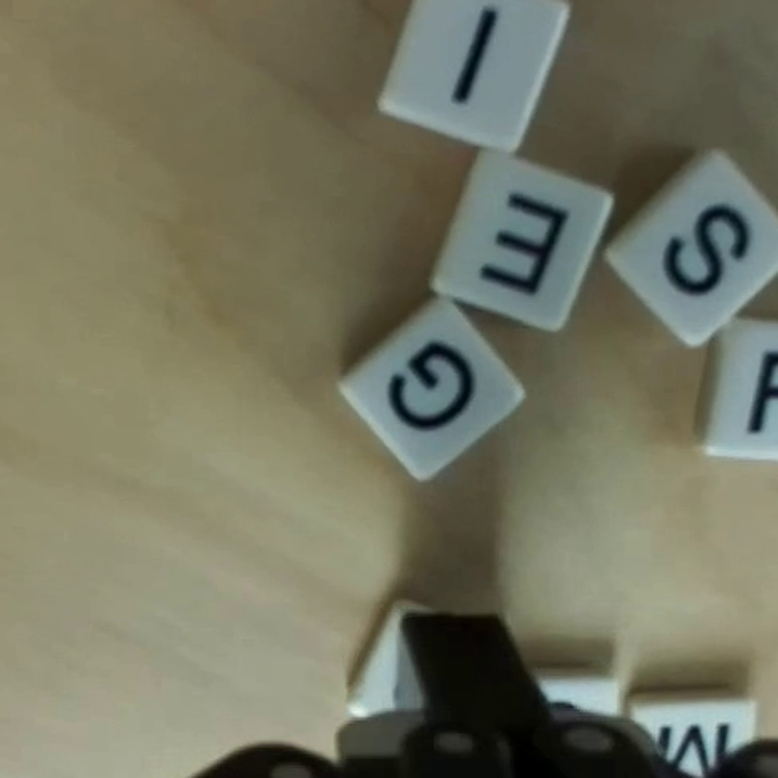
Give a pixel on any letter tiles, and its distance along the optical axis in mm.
x=525, y=239, 150mm

